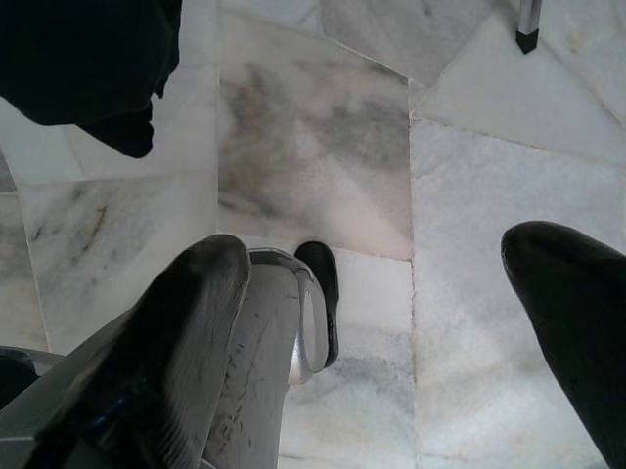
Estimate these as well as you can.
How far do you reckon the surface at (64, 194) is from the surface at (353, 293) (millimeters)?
~506 millimeters

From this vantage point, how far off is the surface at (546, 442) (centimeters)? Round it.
~61 centimeters

